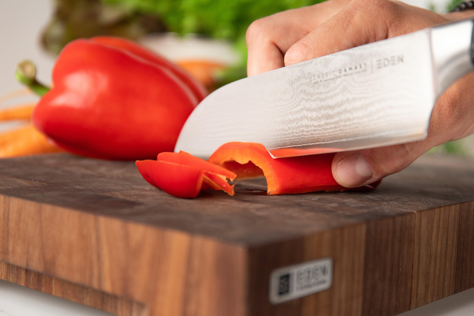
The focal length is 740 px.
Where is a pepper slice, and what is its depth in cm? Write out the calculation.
Location: (281, 169)
Opposite edges: (212, 155), (373, 188)
Size in pixels = sqrt((373 - 212)^2 + (188 - 155)^2) = 164 px
True size: about 9.5 cm
Distance = focal length * true size / size in pixels = 740 * 9.5 / 164 = 42.9 cm
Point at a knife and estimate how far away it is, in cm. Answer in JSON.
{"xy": [338, 97], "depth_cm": 39.9}
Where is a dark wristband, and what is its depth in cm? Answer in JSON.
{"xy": [467, 5], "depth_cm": 47.4}
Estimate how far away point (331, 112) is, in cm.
40.3
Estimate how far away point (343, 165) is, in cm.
42.6
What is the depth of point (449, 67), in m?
0.363
